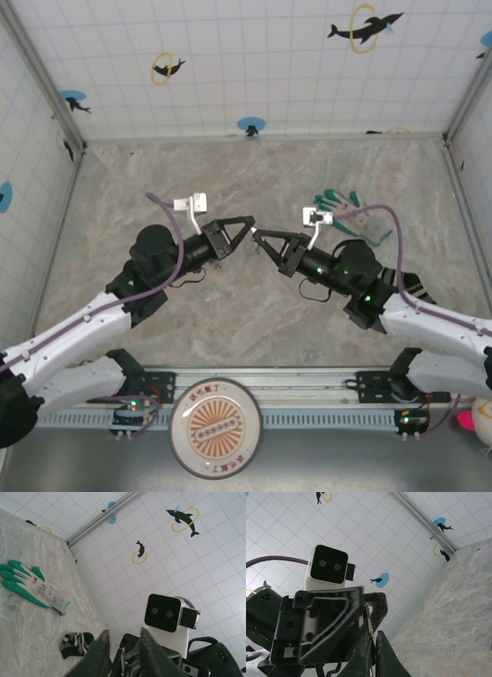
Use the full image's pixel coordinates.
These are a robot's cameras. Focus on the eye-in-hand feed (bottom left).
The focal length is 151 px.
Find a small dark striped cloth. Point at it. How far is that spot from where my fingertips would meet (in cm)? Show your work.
Where the fingertips would meet: pixel (124, 637), depth ~ 9.6 cm
Small dark striped cloth: pixel (77, 643), depth ~ 46.2 cm
Ahead = object depth - fingertip depth = 46.2 - 9.6 = 36.6 cm
Right of the fingertips ~ -14.2 cm
Down from the fingertips ~ 14.5 cm
Straight-line distance = sqrt(ahead**2 + right**2 + down**2) = sqrt(36.6**2 + (-14.2)**2 + 14.5**2) = 41.9 cm
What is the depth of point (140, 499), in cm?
76.7
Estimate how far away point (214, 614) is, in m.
0.64
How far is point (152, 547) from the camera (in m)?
0.74
